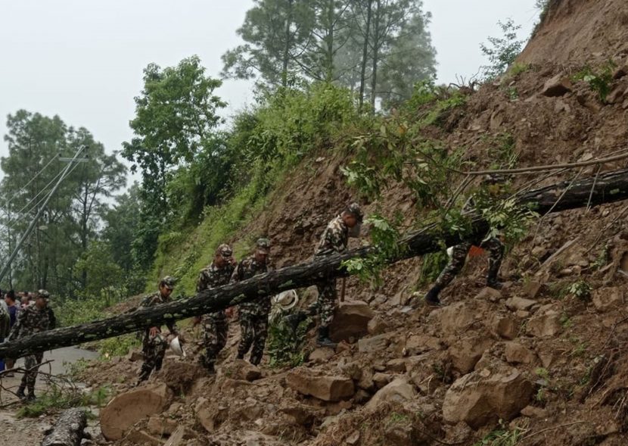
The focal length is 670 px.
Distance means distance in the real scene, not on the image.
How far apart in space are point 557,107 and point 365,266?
6050 mm

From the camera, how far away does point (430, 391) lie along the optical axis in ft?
20.9

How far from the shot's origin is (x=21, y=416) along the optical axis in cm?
936

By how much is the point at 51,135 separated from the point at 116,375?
1236 inches

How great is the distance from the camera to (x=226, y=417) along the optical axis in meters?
7.42

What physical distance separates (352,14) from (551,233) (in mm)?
26079

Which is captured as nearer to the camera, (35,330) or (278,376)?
(278,376)

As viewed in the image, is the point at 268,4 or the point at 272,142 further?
the point at 268,4

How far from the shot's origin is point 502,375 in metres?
5.76

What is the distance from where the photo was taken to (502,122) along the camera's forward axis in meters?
11.8

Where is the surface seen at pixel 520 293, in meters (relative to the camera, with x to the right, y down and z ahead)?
(2.35, 0.80, 7.68)

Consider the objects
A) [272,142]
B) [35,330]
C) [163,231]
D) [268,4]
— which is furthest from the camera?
[268,4]

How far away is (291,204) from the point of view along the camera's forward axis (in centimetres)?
1411

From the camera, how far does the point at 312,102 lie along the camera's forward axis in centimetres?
1535

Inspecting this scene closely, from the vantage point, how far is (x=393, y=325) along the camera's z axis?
8.55 m

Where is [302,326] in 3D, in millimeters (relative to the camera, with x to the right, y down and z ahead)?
(-165, 1448, 9379)

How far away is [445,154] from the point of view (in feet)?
38.6

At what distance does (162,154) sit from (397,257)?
22.2 metres

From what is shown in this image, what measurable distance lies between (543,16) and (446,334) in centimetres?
1283

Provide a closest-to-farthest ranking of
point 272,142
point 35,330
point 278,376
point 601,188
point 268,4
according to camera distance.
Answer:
point 601,188, point 278,376, point 35,330, point 272,142, point 268,4

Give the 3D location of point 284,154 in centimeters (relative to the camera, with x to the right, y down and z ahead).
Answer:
(-70, -164, 1601)

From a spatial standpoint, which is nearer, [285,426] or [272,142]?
[285,426]

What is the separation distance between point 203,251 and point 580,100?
9.86 meters
